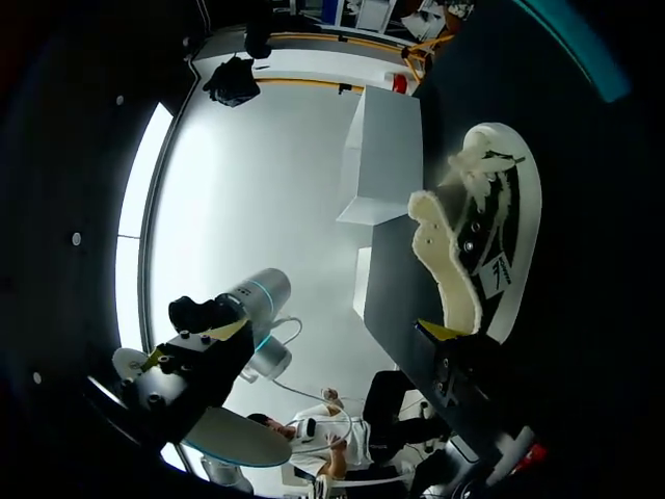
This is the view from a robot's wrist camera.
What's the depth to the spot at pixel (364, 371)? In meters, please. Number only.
1.60
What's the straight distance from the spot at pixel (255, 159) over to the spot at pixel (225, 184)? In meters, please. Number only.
0.31
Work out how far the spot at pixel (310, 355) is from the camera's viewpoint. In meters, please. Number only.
1.56
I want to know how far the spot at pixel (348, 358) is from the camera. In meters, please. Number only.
1.59
